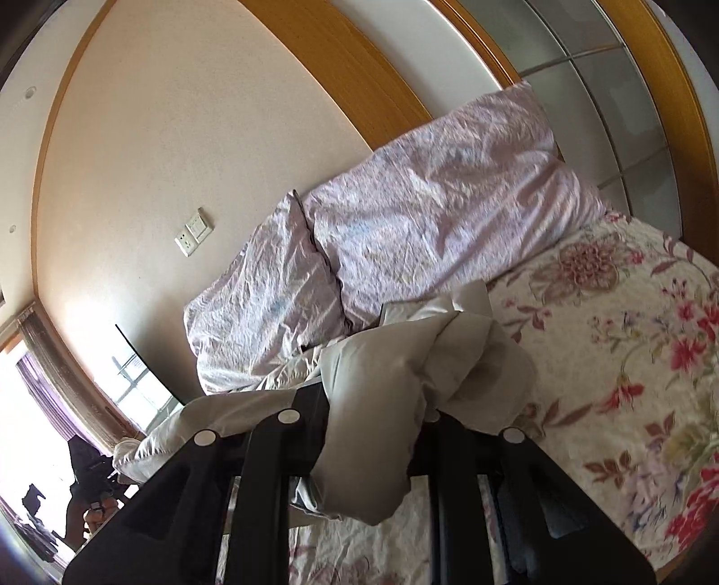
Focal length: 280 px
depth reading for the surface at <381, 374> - 0.081 m
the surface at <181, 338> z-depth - 1.035 m
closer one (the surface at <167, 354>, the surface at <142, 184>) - the surface at <142, 184>
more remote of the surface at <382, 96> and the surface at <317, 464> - the surface at <382, 96>
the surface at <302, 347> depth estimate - 0.590 m
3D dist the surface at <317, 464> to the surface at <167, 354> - 1.453 m
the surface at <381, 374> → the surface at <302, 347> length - 0.534 m
